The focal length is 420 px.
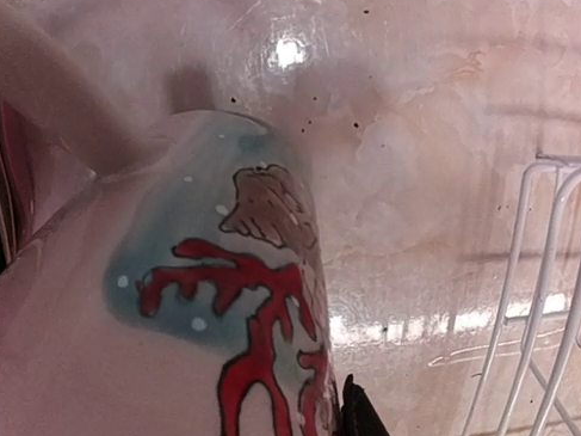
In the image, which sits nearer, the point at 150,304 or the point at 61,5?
the point at 150,304

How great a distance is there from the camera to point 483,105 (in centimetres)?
14.9

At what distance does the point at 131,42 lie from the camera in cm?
14.8

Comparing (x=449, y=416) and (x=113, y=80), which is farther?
(x=449, y=416)

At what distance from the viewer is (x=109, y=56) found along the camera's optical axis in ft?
0.490

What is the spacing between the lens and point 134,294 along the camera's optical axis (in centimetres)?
5.7

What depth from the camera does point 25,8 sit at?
14.3 centimetres

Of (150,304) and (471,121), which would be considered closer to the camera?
(150,304)

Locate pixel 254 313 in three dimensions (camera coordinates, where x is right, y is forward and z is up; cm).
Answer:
(-0.6, 6.4, -1.5)

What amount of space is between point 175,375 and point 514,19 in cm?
16.8

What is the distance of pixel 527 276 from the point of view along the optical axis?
0.171 metres

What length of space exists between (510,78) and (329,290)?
0.115 m

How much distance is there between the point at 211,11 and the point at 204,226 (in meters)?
0.105

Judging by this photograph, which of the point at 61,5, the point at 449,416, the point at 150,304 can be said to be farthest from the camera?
the point at 449,416

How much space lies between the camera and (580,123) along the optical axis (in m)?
0.149

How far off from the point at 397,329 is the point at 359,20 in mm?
130

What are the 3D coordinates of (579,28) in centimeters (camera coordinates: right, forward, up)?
(12.2, 13.6, 7.9)

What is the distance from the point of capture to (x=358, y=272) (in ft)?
0.568

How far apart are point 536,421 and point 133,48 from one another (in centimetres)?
28.3

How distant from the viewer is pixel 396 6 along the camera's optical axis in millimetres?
140

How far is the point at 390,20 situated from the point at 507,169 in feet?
0.250

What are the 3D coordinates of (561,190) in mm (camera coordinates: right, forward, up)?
(119, 158, 11)

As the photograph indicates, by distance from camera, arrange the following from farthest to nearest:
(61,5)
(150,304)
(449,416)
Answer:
(449,416) → (61,5) → (150,304)
